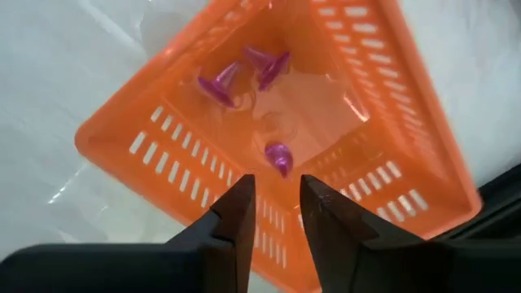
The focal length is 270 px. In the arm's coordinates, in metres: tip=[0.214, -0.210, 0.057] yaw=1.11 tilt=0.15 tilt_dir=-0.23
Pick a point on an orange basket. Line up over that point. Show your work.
Orange basket: pixel (350, 109)
Spot straight below the gripper: (272, 129)
Gap right in the image ~ 0.047 m
Gap up in the image ~ 0.011 m
Image right, in the arm's axes = (cos(yaw), sin(yaw)) = (cos(1.11), sin(1.11)) = (0.445, 0.896)
Image up, in the arm's axes = (-sin(yaw), cos(yaw)) = (-0.896, 0.445)
Move = gap right * image right + gap up * image up = 0.047 * (0.445, 0.896) + 0.011 * (-0.896, 0.445) = (0.011, 0.047) m
Target = tip + move = (0.214, -0.210) + (0.011, 0.047) = (0.225, -0.163) m
Length of the move = sqrt(0.011**2 + 0.047**2) = 0.048 m
Lined up already (within 0.02 m)? 0.048 >= 0.02, so no
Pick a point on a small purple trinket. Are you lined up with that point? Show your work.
Small purple trinket: pixel (279, 155)
Spot straight below the gripper: (272, 129)
Gap right in the image ~ 0.006 m
Gap up in the image ~ -0.018 m
Image right, in the arm's axes = (cos(yaw), sin(yaw)) = (cos(1.11), sin(1.11)) = (0.445, 0.896)
Image up, in the arm's axes = (-sin(yaw), cos(yaw)) = (-0.896, 0.445)
Move = gap right * image right + gap up * image up = 0.006 * (0.445, 0.896) + (-0.018) * (-0.896, 0.445) = (0.019, -0.003) m
Target = tip + move = (0.214, -0.210) + (0.019, -0.003) = (0.233, -0.213) m
Length of the move = sqrt(0.019**2 + (-0.003)**2) = 0.019 m
Lined up (within 0.02 m)? 0.019 < 0.02, so yes
